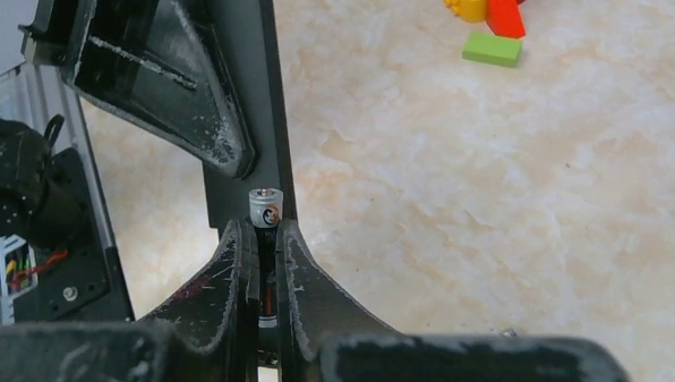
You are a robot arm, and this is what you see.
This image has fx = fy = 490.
How far would I have to move to get from point <313, 14> to point <11, 59> in a straight line?
Options: 9.8 cm | 44.2 cm | 20.8 cm
44.2 cm
How far off is point <230, 117> from whoever took this picture?
Options: 17.0 cm | 24.1 cm
17.0 cm
Which of point <515, 7> or point <11, 59> is the shorter distance from the camera?
Options: point <11, 59> | point <515, 7>
point <515, 7>
How far from the camera would you say point <15, 0> is?
Options: 97.9 cm | 58.2 cm
58.2 cm
Say the depth of point <113, 195>.
Options: 51.0 cm | 101.5 cm
51.0 cm
